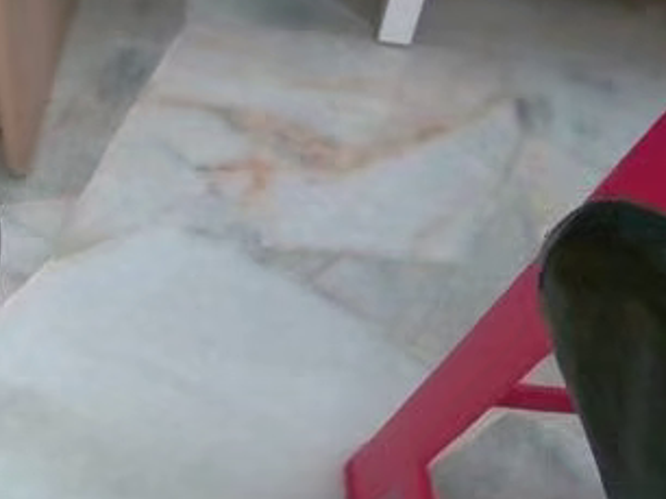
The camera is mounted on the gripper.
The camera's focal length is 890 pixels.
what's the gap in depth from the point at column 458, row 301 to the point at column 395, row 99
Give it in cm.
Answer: 16.2
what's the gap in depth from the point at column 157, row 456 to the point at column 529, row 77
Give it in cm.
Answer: 37.7
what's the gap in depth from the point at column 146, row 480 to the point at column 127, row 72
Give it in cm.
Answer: 26.9
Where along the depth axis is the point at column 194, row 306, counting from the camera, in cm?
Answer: 74.7
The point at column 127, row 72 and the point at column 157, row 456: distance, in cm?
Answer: 43.8
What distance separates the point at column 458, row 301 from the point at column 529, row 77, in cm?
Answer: 35.1
